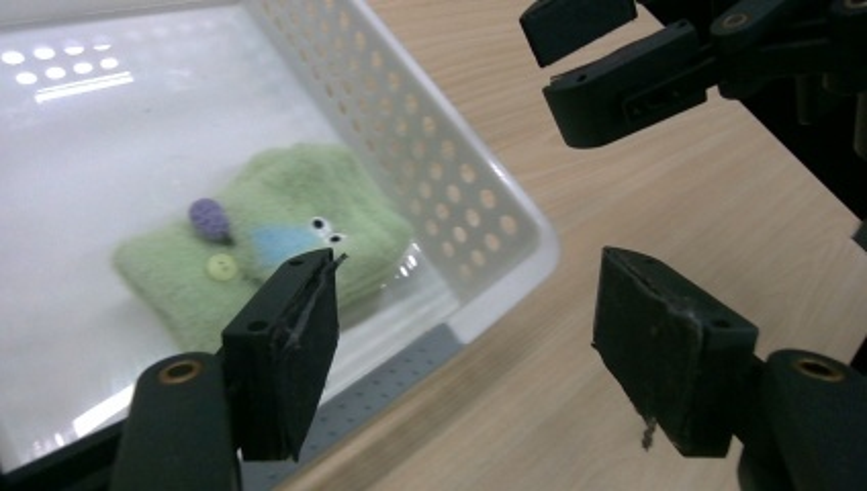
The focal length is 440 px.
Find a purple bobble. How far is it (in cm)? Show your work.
Location: (209, 219)
Edges: (198, 199), (219, 239)
Apparent span = sqrt((219 - 198)^2 + (239 - 199)^2) = 45 px
Actual span ≈ 1.8 cm
Distance from the camera = focal length * actual span / apparent span = 440 * 1.8 / 45 = 17.6 cm
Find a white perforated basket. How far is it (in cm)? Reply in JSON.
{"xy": [154, 88], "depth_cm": 25.1}
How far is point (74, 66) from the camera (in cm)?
24.2
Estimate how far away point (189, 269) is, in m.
0.170
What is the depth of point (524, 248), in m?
0.186
